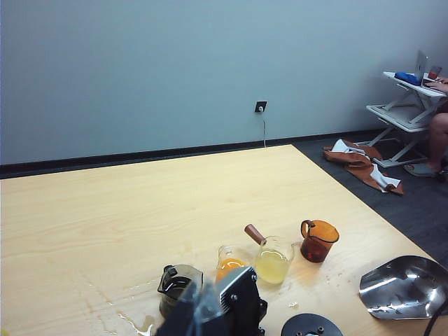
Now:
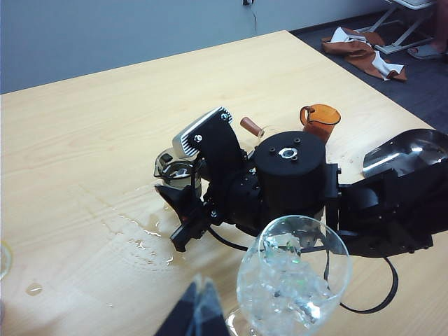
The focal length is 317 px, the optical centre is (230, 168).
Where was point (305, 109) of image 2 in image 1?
[306, 223]
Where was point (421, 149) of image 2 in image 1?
[415, 276]
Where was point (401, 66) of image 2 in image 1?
[398, 181]
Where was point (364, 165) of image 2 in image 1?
[361, 287]
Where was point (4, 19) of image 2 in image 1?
[40, 99]
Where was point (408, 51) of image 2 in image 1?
[404, 167]
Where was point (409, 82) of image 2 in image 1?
[406, 197]
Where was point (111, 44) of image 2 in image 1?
[132, 131]
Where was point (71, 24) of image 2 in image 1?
[100, 111]
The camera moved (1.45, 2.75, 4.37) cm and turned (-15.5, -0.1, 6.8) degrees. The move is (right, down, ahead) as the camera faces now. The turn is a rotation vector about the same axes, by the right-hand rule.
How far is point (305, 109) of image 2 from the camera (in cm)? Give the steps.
Match in image 1: (306, 223)
Lens distortion: small
With the camera's turn undone = (306, 223) rotated by (15.5, 0.1, -6.8) degrees = (307, 127)
Parallax in y = 127 - 109 = 18 px
Pixels from centre = 127 - 168 = -41 px
Depth = (focal length * move down - pixels from centre * move ahead) / parallax = (317 * 2.75 - (-41) * 4.37) / 18 = (871.75 - (-179.17)) / 18 = 1050.92 / 18 = 58.4 cm
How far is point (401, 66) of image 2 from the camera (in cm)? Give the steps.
Match in image 1: (398, 181)
Lens distortion: small
With the camera's turn undone = (398, 181) rotated by (15.5, 0.1, -6.8) degrees = (400, 73)
Parallax in y = 73 - 66 = 7 px, too small to triangulate
Estimated depth: about 233.5 cm
